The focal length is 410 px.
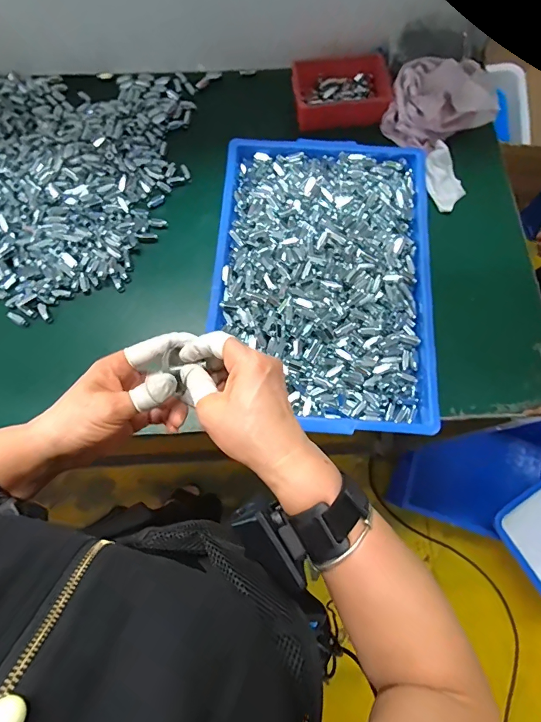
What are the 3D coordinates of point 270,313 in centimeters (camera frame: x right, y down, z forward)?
(0.0, -6.1, 51.6)

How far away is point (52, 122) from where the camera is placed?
654 millimetres

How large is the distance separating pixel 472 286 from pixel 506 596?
1.077m

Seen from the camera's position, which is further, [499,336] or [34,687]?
[499,336]

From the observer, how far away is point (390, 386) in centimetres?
51.4

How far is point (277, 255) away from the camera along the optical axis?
0.543 m

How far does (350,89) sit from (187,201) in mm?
335

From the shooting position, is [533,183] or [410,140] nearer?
[410,140]

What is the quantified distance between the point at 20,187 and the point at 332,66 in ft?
1.703

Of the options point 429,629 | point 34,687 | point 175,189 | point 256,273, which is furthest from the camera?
point 175,189

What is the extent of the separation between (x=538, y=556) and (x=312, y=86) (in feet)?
3.893

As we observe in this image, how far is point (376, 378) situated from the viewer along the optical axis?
51.7 cm

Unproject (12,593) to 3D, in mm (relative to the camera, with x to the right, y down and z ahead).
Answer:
(-107, 97, 168)

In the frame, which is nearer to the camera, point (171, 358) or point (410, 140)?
point (171, 358)

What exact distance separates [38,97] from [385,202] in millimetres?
597

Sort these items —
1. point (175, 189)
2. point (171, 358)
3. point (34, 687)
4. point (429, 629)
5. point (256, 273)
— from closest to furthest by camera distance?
1. point (34, 687)
2. point (429, 629)
3. point (171, 358)
4. point (256, 273)
5. point (175, 189)

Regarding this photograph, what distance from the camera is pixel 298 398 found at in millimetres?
511

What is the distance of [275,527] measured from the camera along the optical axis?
0.293 m

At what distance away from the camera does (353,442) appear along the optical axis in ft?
4.004

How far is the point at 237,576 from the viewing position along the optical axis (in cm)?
34.5

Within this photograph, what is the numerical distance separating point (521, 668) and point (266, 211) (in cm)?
148.0

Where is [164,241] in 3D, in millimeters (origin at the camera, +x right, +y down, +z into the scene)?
(-158, -178, 605)

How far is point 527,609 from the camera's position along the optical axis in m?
1.196
